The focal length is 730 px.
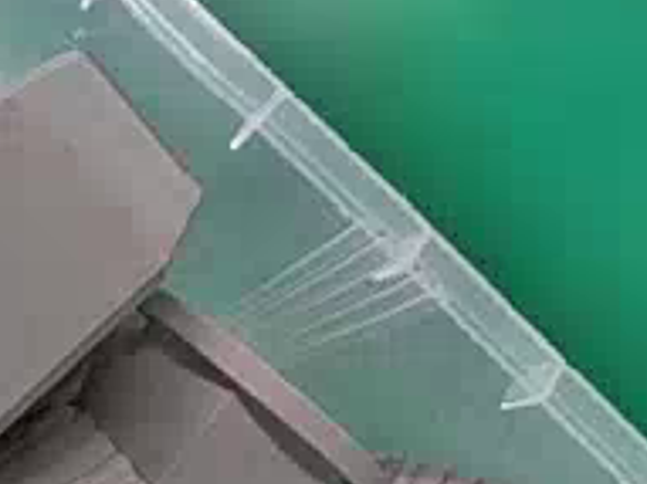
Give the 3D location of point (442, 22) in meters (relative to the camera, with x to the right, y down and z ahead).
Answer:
(0.062, -0.117, 0.408)

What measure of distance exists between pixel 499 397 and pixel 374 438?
0.065m

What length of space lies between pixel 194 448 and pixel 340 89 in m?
0.263

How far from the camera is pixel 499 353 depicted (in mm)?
184

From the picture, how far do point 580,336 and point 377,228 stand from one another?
271 mm

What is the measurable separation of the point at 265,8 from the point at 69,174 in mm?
282

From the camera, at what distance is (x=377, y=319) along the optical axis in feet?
0.657

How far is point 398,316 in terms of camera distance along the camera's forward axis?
195 millimetres

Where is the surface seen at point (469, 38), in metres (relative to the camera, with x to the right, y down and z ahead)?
(0.077, -0.108, 0.410)

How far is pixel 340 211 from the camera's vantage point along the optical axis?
0.179m

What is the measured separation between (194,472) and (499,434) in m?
0.084

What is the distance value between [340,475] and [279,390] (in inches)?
1.31

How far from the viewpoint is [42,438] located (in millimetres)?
179

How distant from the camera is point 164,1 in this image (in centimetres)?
17.2

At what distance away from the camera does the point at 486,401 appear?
0.197m

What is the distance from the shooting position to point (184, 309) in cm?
20.2

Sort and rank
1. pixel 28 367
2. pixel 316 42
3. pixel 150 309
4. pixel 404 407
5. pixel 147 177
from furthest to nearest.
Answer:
pixel 316 42 → pixel 404 407 → pixel 150 309 → pixel 147 177 → pixel 28 367

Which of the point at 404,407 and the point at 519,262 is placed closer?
the point at 404,407

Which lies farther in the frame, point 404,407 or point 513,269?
point 513,269

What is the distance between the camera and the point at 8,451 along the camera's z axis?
176 mm

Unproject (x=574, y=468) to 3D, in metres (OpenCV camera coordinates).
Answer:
(0.066, 0.060, 0.196)

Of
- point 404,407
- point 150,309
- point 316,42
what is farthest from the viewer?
point 316,42

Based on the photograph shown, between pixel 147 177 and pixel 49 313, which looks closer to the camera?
pixel 49 313
